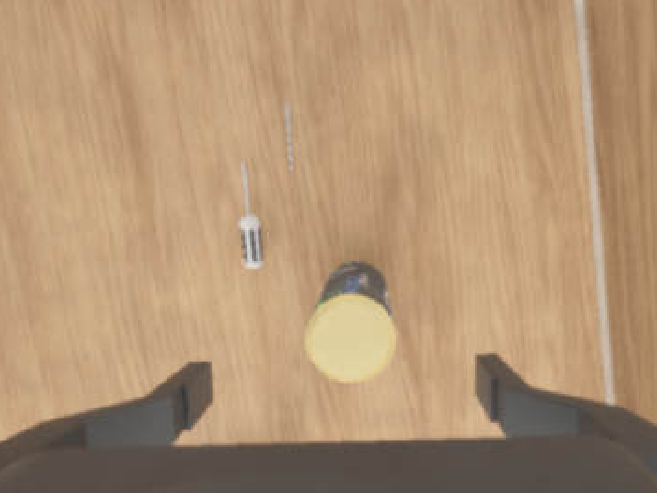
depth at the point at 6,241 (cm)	42
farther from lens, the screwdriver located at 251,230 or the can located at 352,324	screwdriver
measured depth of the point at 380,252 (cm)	40
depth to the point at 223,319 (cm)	42
